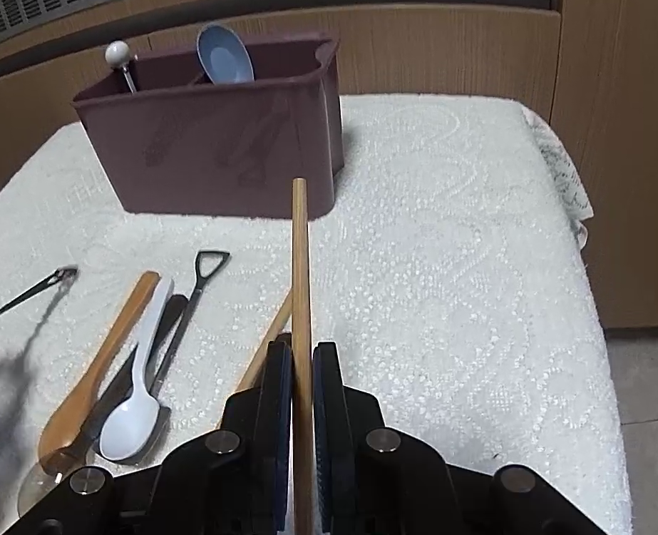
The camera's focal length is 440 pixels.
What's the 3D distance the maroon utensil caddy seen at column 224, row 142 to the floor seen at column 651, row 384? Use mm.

884 mm.

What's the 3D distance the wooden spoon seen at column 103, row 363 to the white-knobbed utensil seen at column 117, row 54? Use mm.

236 mm.

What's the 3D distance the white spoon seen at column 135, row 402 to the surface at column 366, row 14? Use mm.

383 mm.

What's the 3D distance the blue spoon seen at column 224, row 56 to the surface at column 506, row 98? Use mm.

294 mm.

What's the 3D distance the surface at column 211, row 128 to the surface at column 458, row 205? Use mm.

175 mm.

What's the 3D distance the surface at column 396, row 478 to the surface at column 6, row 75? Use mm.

689 mm.

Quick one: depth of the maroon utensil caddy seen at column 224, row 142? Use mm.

263 mm.

